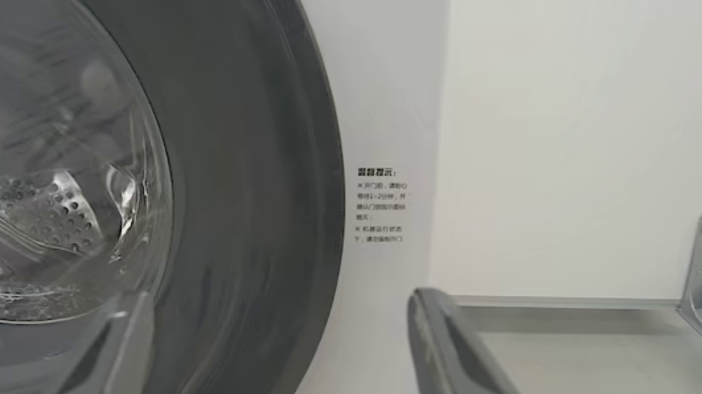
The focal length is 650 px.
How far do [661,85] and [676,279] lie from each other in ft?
1.071

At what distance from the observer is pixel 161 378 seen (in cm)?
40.0

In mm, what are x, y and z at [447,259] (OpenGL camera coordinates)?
(157, -104, -1075)

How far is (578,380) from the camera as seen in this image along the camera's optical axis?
101.8 cm

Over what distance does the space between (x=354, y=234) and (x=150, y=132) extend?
0.135 m

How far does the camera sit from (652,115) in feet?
3.316

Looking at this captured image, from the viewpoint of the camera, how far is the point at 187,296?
391mm

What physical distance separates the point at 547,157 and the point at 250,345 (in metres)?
0.748

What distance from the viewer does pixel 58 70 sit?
38.0 cm

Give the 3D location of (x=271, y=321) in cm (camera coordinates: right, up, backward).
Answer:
(-4.8, -7.6, -38.6)

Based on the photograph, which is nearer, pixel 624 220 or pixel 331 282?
pixel 331 282

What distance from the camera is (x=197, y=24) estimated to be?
1.117 ft

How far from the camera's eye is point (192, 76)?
1.154 feet

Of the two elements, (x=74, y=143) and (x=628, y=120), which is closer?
(x=74, y=143)

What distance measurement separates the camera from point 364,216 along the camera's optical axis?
15.64 inches

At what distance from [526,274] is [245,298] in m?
0.793

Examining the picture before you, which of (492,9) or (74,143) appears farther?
(492,9)

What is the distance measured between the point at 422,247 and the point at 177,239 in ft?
0.493

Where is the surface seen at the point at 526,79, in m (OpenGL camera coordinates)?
(0.251, 0.165, -0.990)

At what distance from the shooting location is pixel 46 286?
1.415ft

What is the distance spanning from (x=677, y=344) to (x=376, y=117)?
3.175ft
